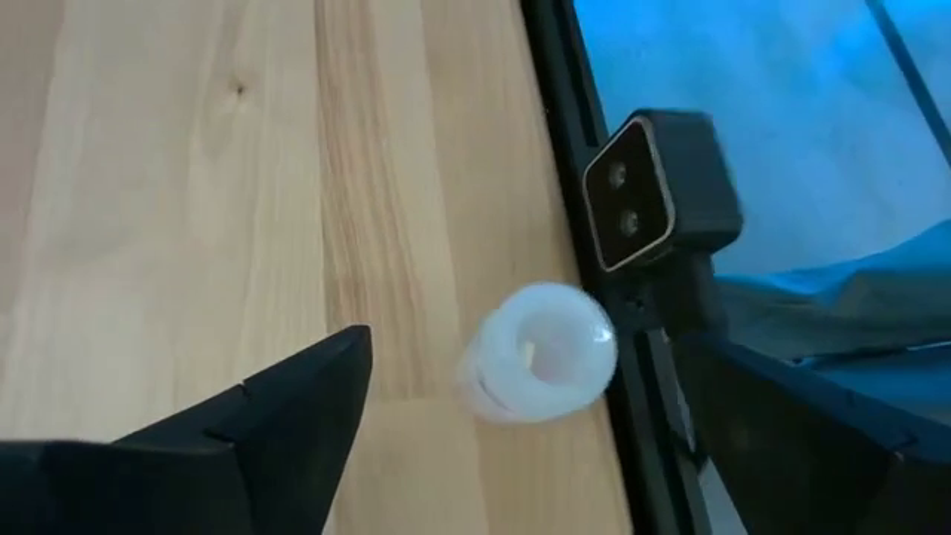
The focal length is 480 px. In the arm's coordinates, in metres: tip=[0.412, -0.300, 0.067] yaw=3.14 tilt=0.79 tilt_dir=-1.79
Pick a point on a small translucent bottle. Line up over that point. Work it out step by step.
Small translucent bottle: at (540, 361)
Spot straight below the gripper: (516, 362)
Gap right in the image: about 0.006 m
Gap up in the image: about 0.000 m
Image right, in the arm's axes = (cos(yaw), sin(yaw)) = (cos(3.14), sin(3.14)) = (-1.000, 0.002)
Image up, in the arm's axes = (-sin(yaw), cos(yaw)) = (-0.002, -1.000)
Move = gap right * image right + gap up * image up = 0.006 * (-1.000, 0.002) + 0.000 * (-0.002, -1.000) = (-0.006, 0.000) m
New position = tip + move = (0.412, -0.300) + (-0.006, 0.000) = (0.406, -0.300) m
Distance to move = sqrt((-0.006)^2 + 0.000^2) = 0.006 m
Lined up to begin with (within 0.02 m)? 0.006 < 0.02, so yes
